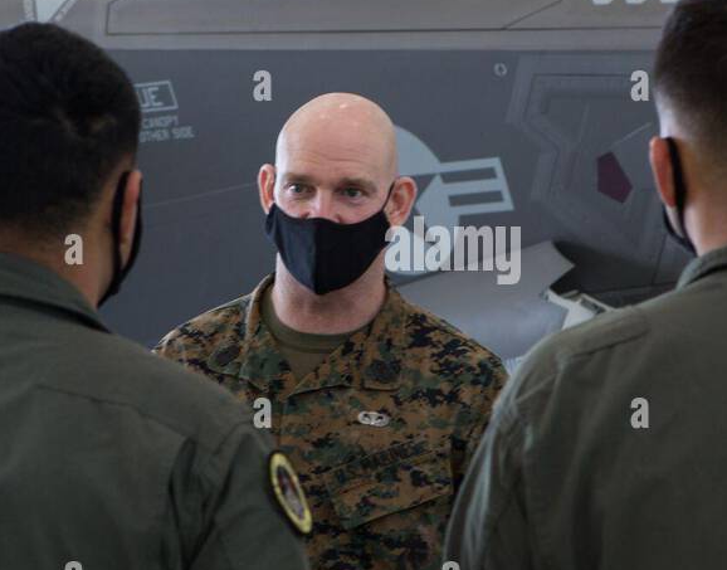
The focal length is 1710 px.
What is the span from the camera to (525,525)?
6.22ft

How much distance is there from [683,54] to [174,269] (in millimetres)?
2410

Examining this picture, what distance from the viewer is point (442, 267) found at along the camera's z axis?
4009mm

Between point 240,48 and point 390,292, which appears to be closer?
point 390,292

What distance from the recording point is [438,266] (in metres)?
4.00

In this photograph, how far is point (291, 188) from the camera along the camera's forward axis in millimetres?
3123

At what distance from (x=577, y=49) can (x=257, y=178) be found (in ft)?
2.69

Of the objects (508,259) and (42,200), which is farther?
(508,259)

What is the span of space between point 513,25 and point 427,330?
117 centimetres

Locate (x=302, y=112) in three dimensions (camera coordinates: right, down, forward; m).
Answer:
(-0.11, -0.32, 3.17)

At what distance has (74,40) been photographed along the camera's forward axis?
2.11m

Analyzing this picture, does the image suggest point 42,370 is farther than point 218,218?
No

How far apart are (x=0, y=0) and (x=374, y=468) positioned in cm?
217

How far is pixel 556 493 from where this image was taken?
188 centimetres

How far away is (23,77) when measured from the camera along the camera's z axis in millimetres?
2051

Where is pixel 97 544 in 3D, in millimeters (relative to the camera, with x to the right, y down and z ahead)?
(-288, 281, 1867)

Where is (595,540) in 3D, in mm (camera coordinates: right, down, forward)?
(256, 281, 1870)

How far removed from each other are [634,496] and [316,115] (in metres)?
1.49

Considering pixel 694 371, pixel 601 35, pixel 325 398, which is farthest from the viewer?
pixel 601 35

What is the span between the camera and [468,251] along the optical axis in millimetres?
3975

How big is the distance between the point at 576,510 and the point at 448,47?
2306 mm

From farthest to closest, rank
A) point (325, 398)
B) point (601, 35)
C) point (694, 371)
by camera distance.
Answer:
1. point (601, 35)
2. point (325, 398)
3. point (694, 371)

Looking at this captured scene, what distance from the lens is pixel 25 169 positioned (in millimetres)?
2051
